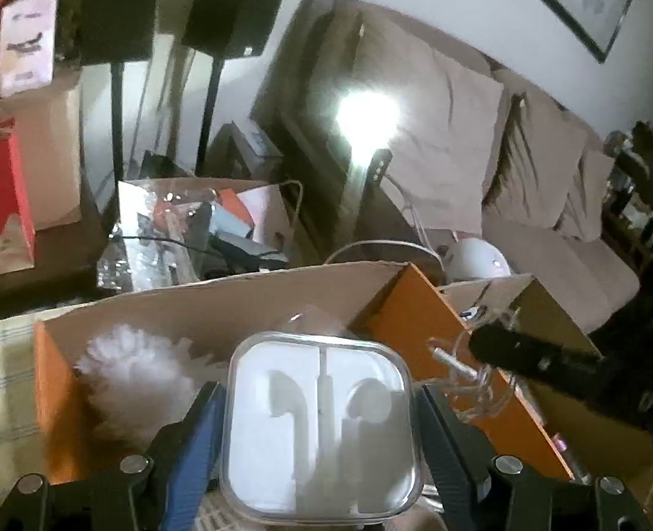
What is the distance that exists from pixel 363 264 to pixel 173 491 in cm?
25.6

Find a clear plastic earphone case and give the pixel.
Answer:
[319, 426]

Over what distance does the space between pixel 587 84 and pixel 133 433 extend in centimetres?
230.1

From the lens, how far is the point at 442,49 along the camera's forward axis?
35.37 inches

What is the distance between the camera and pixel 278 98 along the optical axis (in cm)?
96.5

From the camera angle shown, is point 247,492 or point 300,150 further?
point 300,150

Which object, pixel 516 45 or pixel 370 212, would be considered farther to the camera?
pixel 516 45

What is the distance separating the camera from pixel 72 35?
0.49 m

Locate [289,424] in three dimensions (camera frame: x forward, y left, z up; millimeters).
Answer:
(101, 10, -45)

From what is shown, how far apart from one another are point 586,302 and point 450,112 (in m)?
0.84

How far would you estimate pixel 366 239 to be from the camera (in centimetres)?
57.1

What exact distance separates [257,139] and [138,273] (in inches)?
20.81

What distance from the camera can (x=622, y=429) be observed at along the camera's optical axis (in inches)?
13.33

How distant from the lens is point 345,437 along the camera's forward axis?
10.1 cm

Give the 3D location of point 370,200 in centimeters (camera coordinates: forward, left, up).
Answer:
(65.0, -7.7, 11.4)

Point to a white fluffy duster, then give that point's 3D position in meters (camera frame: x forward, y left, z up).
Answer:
[128, 384], at (0.197, 0.120, -0.070)

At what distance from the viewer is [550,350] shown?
4.37 inches

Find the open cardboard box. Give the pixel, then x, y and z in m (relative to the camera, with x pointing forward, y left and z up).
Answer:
(226, 291), at (0.246, 0.067, -0.017)

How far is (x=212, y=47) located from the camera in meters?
0.67

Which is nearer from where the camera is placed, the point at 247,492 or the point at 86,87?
the point at 247,492
